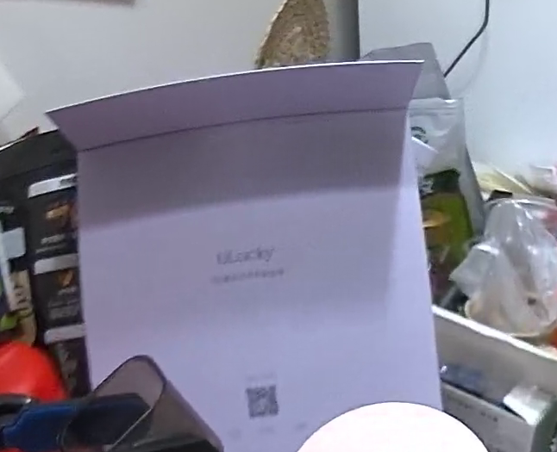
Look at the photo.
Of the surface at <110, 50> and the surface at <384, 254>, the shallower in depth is the surface at <384, 254>.
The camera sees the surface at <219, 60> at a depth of 30 inches.
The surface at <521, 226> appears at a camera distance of 15 inches.
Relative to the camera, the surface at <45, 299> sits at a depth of 14 inches.
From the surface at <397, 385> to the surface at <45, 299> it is 10 inches.
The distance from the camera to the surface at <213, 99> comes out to 12 inches.
